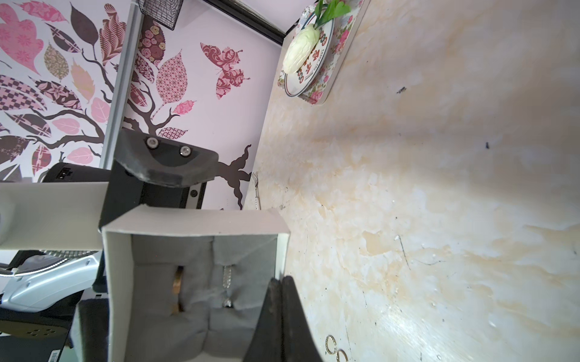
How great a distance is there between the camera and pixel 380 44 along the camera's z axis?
12.74 inches

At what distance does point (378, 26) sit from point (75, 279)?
1.917ft

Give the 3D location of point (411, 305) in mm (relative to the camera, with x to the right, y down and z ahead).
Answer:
(135, 129, 213)

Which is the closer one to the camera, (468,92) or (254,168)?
(468,92)

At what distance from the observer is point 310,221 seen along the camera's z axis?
39.2 centimetres

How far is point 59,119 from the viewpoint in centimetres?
56.6

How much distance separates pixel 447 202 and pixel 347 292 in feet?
0.559

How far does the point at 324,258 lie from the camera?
0.339 m

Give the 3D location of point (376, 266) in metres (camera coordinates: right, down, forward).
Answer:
(0.118, 0.108, 0.255)

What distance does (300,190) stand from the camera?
0.447m

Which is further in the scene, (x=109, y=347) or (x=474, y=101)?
(x=474, y=101)

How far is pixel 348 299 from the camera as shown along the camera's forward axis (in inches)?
11.10

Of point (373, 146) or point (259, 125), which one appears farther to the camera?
point (259, 125)

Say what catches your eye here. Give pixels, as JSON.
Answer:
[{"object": "plate", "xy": [314, 67]}, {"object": "barcode sticker", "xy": [55, 355]}]

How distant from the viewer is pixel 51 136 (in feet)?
1.847

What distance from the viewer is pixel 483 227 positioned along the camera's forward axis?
17.6 centimetres

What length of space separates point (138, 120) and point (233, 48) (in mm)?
391

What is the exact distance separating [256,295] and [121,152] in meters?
0.108
